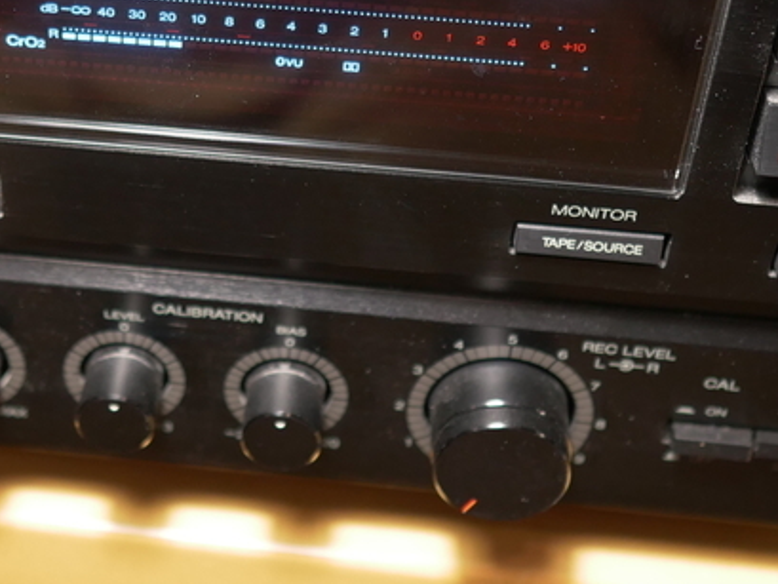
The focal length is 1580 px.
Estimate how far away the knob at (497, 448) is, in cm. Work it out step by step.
Endpoints: (497, 358), (497, 520)
Real size: about 3.0 cm
Size in the image = 520 - 358 = 162 px
Depth = focal length * real size / size in the image = 1580 * 3.0 / 162 = 29.3 cm
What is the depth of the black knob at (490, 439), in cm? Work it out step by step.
Endpoints: (498, 358), (498, 520)
Real size: about 3.0 cm
Size in the image = 520 - 358 = 162 px
Depth = focal length * real size / size in the image = 1580 * 3.0 / 162 = 29.3 cm
